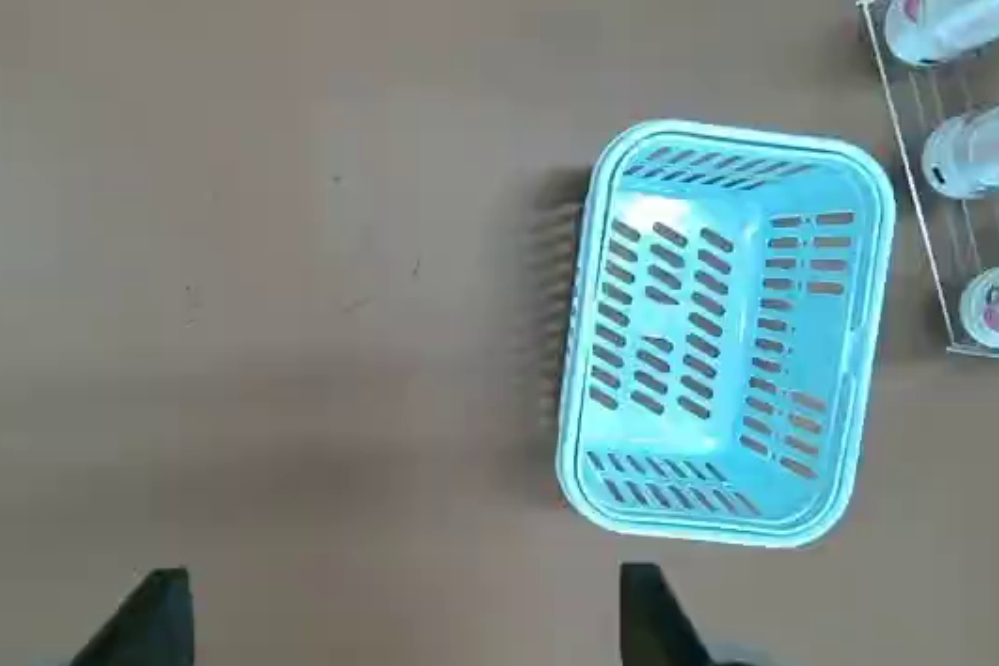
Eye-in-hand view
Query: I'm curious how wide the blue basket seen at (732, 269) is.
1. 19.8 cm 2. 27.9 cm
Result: 1
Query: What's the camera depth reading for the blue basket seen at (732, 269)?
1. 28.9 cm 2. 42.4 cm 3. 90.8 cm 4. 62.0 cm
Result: 4
